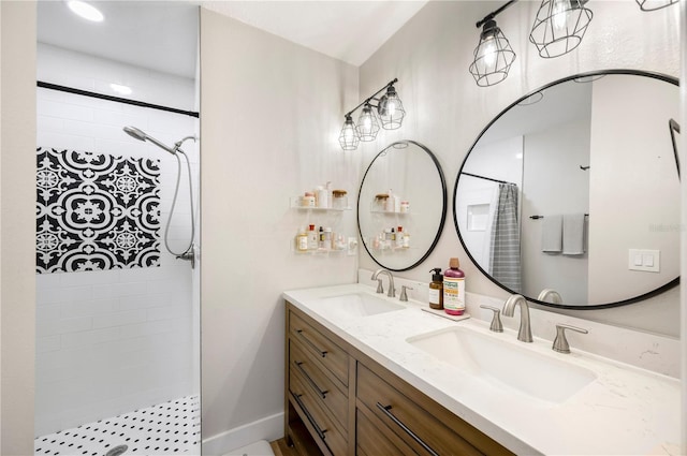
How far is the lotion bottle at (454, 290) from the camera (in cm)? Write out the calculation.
Endpoints: (454, 257), (454, 316)
True span ≈ 26.8 cm
Span in the image = 316 - 257 = 59 px
Focal length ≈ 270 px
Depth = focal length × true span / span in the image = 270 × 26.8 / 59 = 122.6 cm
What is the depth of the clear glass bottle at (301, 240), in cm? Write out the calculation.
Endpoints: (302, 228), (301, 252)
True span ≈ 15.7 cm
Span in the image = √((302 - 301)² + (252 - 228)²) = 24 px
Depth = focal length × true span / span in the image = 270 × 15.7 / 24 = 176.6 cm
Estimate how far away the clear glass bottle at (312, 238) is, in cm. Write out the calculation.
Endpoints: (311, 223), (312, 249)
True span ≈ 18.0 cm
Span in the image = √((312 - 311)² + (249 - 223)²) = 26 px
Depth = focal length × true span / span in the image = 270 × 18.0 / 26 = 186.9 cm
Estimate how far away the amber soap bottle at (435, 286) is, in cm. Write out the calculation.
Endpoints: (436, 267), (435, 309)
True span ≈ 20.5 cm
Span in the image = √((436 - 435)² + (309 - 267)²) = 42 px
Depth = focal length × true span / span in the image = 270 × 20.5 / 42 = 131.8 cm
